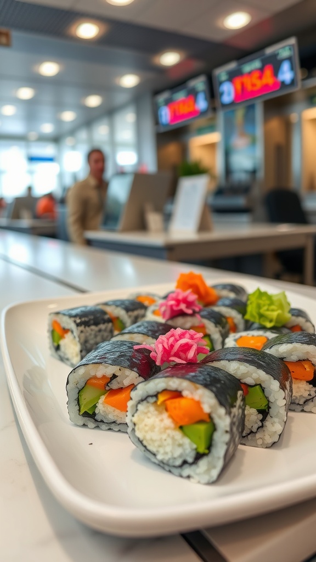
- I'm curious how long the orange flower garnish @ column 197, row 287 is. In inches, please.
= 1.3
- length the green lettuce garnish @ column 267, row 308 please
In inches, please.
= 1.1
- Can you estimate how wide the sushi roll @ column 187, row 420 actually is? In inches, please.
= 1.9
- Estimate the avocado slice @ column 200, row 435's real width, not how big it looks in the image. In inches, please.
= 0.5
